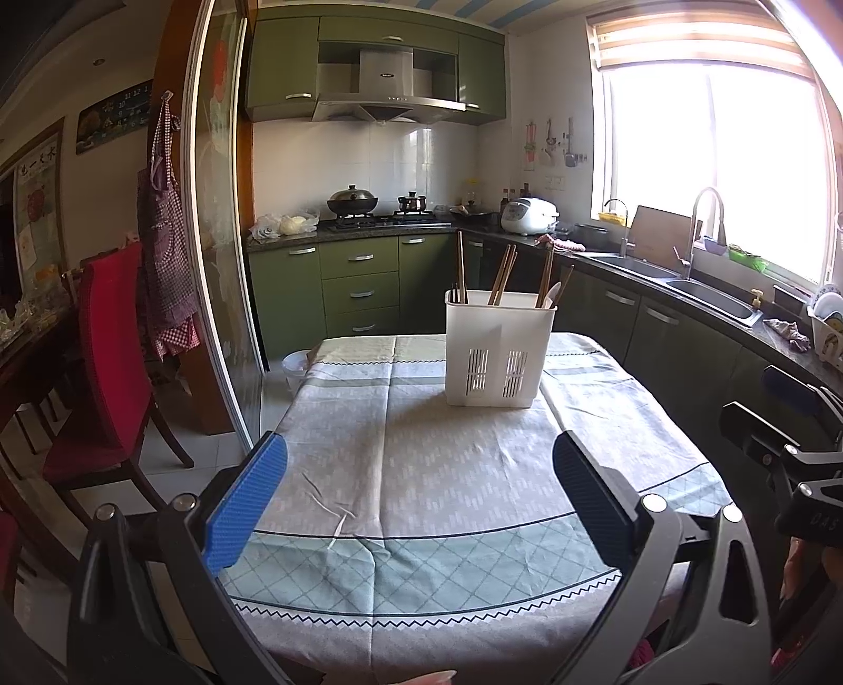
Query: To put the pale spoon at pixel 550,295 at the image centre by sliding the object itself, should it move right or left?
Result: left
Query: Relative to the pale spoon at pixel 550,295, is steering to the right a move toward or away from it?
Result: toward
